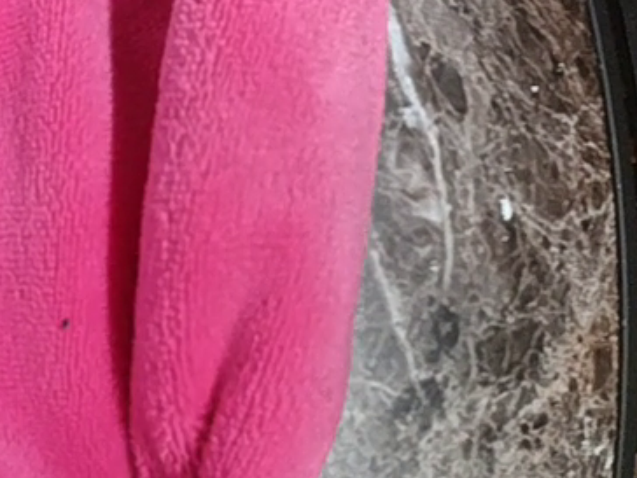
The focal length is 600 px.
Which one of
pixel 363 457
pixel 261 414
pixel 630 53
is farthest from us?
pixel 630 53

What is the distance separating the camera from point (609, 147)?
0.516 ft

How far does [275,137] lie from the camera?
0.082 m

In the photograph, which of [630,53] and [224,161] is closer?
[224,161]

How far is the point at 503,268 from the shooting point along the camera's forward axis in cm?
13.9

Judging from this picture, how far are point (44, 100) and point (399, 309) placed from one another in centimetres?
8.2

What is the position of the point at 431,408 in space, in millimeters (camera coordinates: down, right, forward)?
(38, 26, 129)

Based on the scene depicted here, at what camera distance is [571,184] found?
0.150 meters

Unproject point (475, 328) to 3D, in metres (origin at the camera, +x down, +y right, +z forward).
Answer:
(0.021, 0.036, 0.135)

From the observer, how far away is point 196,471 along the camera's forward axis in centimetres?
7.9

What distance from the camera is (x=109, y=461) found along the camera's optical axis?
87mm

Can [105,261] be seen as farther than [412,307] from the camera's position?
No

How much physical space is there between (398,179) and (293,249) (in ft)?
0.173

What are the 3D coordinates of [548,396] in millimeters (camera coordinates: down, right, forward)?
(40, 59, 143)

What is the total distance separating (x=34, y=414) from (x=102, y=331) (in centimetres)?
1.7

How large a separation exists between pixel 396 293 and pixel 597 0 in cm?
11.4

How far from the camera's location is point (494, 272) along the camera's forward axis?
13.8 centimetres

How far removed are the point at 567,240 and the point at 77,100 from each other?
4.78 inches

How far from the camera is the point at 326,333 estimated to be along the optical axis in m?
0.083

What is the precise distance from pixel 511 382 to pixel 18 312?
11.0 cm

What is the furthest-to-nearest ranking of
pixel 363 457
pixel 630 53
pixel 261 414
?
pixel 630 53, pixel 363 457, pixel 261 414

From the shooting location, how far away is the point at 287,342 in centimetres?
8.0

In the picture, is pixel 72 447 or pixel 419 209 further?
pixel 419 209
